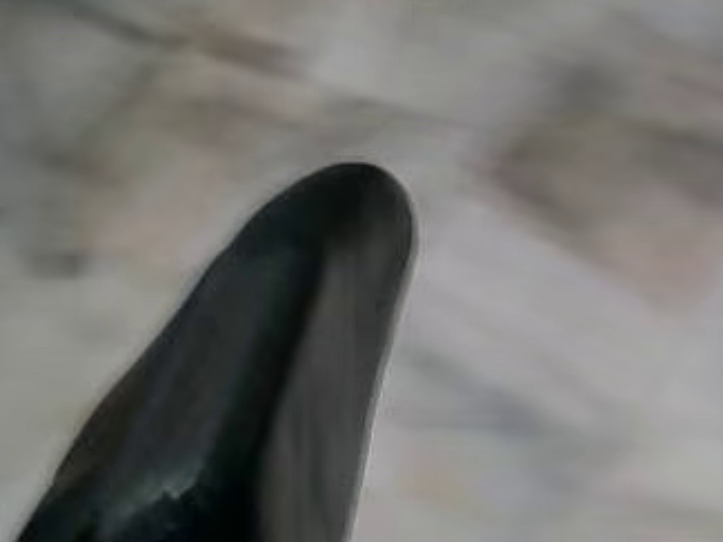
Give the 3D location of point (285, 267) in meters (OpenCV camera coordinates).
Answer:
(-0.006, 0.000, 0.074)

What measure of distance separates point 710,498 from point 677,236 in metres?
0.273

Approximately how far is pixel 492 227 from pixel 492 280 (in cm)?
7.3

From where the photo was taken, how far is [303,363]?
0.068 meters

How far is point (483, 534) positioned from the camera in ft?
2.662

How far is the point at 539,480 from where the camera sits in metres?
0.816

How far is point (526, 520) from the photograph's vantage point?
2.638ft

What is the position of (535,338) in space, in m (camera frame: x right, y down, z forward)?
(0.173, 0.068, 0.886)

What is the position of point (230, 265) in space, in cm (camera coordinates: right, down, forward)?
(-1.0, -0.1, 7.6)

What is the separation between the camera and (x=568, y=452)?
819 mm

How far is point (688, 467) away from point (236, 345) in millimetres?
793

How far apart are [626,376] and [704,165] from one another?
27.2 cm

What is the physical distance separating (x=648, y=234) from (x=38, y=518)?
0.908 metres

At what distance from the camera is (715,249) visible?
2.875ft

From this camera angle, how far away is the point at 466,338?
91.1 centimetres

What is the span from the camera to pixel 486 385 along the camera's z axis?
875 millimetres

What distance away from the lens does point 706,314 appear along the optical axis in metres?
0.840
